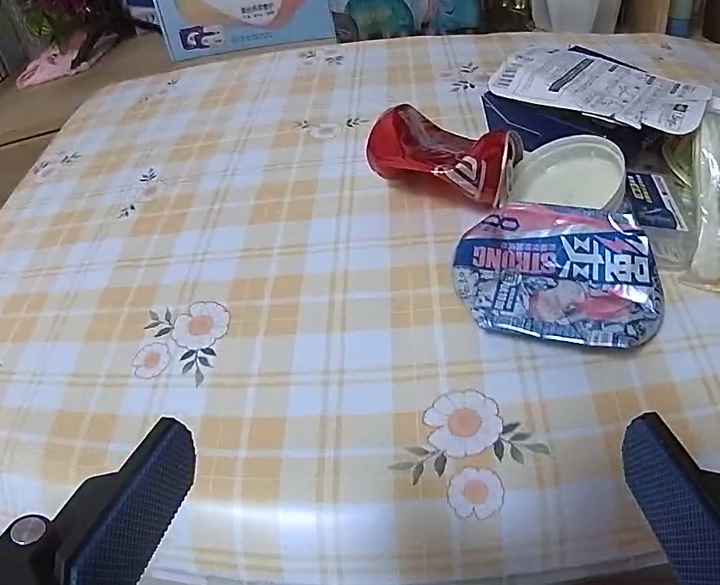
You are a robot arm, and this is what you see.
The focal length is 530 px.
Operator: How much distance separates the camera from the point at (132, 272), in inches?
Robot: 14.6 in
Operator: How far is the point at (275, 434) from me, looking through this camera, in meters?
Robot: 0.269 m
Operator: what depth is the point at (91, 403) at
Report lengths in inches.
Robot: 11.6 in
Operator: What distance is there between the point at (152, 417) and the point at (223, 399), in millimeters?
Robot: 45 mm
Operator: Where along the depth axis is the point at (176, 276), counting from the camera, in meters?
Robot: 0.361 m
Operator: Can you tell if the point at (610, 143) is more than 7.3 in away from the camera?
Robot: yes
